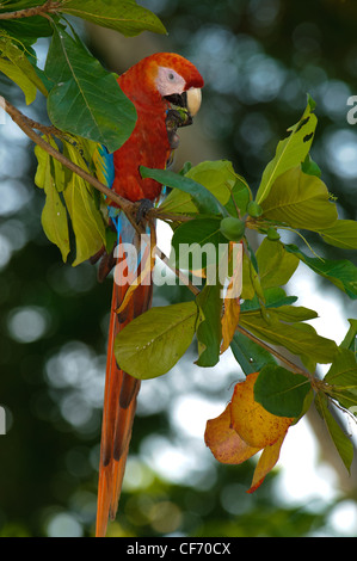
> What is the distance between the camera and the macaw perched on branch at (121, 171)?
198.3 cm
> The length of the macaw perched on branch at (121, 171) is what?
94.3 cm
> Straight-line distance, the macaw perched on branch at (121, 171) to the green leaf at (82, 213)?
45.4 cm
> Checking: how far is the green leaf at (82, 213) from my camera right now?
154.5 cm
